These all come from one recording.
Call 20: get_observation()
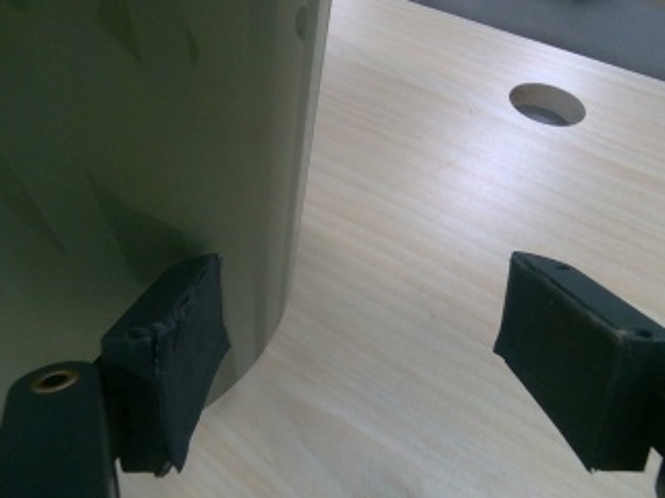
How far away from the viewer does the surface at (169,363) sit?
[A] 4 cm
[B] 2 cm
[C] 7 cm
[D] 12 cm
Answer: [C] 7 cm
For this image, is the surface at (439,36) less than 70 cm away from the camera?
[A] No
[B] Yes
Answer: [B] Yes
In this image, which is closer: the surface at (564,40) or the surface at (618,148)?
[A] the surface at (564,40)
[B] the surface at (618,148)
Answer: [B] the surface at (618,148)
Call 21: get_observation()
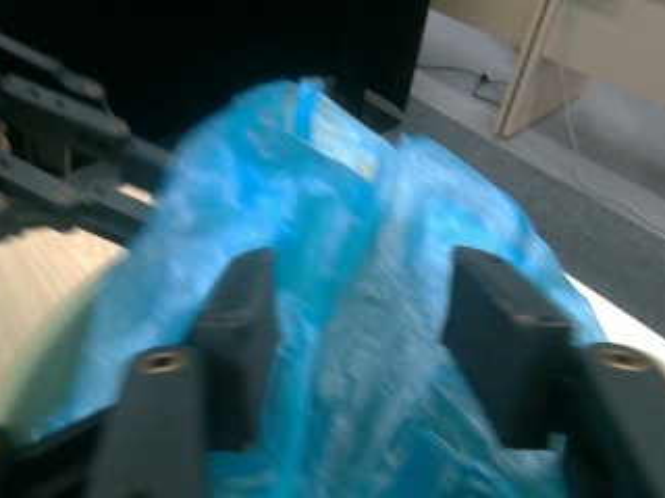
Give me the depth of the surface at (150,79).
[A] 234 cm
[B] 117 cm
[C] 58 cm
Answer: [B] 117 cm
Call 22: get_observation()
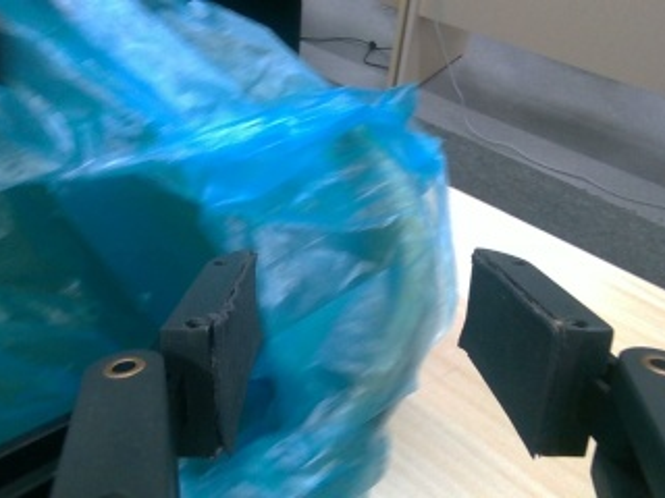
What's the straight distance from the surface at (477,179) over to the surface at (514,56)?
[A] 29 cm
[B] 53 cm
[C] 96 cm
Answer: [C] 96 cm
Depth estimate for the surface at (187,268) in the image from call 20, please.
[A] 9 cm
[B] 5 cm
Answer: [A] 9 cm
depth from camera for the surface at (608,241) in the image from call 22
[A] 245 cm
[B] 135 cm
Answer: [B] 135 cm
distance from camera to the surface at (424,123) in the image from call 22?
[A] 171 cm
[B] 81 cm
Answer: [A] 171 cm
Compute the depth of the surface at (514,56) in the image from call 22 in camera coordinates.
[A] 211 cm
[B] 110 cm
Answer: [A] 211 cm
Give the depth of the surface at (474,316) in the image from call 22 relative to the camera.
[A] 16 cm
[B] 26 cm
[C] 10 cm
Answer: [C] 10 cm
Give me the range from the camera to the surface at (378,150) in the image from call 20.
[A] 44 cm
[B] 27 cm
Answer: [B] 27 cm
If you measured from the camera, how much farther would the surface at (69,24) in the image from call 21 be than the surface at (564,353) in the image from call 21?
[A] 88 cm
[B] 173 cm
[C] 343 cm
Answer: [A] 88 cm
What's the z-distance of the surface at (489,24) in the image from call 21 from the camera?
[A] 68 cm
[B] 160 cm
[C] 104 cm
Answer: [B] 160 cm
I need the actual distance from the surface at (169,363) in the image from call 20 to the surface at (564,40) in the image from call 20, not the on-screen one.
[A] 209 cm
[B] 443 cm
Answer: [A] 209 cm
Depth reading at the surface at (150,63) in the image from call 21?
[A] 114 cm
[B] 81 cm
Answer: [A] 114 cm
